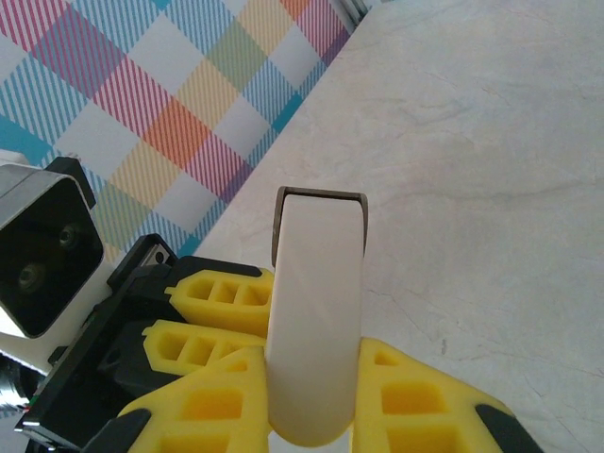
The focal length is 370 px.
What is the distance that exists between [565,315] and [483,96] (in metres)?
0.259

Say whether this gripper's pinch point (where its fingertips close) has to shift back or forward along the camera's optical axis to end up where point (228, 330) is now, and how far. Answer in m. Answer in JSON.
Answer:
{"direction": "forward", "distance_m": 0.045}

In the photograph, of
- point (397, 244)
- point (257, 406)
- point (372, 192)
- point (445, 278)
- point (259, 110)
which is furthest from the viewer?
point (259, 110)

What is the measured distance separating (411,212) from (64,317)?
32.8cm

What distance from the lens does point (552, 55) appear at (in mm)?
383

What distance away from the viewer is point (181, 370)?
0.125 meters

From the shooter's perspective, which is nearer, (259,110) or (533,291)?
(533,291)

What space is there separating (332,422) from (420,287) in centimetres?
28.2

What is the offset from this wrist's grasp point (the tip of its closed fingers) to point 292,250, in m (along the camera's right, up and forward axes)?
(-0.003, 0.029, 0.002)

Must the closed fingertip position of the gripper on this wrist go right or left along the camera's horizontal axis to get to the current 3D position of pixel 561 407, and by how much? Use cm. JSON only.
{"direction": "right", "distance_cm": 16.9}

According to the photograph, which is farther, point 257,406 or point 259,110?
point 259,110

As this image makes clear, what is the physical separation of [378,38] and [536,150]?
0.382 metres

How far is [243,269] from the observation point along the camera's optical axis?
0.526ft

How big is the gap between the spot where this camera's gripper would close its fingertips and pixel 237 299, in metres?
0.062

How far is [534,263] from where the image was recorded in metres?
0.292

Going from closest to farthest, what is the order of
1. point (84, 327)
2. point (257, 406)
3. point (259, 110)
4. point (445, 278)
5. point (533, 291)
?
point (257, 406)
point (84, 327)
point (533, 291)
point (445, 278)
point (259, 110)

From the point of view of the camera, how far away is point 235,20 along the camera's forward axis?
2.072 ft

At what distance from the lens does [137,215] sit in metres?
0.632

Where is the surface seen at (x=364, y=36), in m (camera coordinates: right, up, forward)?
(0.119, 0.339, 0.653)

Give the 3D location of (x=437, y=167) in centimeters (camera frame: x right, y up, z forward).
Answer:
(15.2, 6.5, 40.1)

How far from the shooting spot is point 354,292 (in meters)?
0.089

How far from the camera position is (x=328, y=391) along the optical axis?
0.268ft

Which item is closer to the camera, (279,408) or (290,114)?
(279,408)

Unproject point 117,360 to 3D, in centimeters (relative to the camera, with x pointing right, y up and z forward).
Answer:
(-6.6, -4.8, 13.5)

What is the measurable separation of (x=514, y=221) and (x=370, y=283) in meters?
0.143

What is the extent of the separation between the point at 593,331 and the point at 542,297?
0.037 metres

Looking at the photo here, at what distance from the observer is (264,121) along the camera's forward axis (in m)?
0.718
